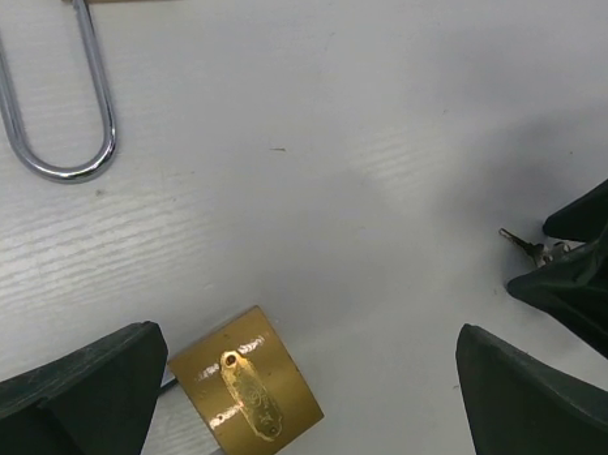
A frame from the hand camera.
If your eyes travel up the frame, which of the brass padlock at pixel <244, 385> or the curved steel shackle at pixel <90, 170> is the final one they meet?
The curved steel shackle.
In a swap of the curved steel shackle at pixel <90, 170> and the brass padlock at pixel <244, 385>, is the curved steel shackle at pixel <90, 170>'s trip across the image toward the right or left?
Right.
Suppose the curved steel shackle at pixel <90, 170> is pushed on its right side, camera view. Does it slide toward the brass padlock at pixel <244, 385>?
No.
